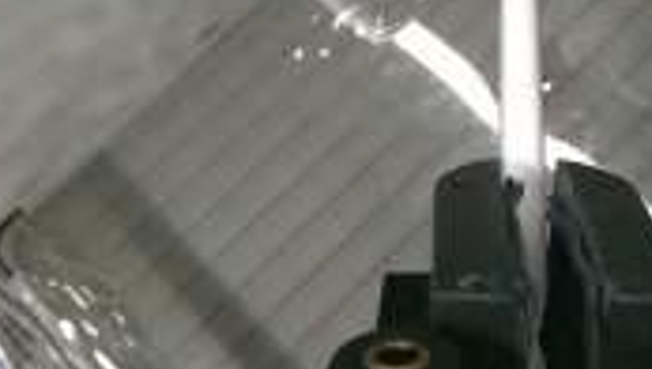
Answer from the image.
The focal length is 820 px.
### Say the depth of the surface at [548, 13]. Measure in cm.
21.0 centimeters.

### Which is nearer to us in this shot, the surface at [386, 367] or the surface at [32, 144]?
The surface at [386, 367].

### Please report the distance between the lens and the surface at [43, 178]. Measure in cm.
22.5 centimeters.

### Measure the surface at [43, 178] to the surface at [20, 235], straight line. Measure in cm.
1.6 centimeters.

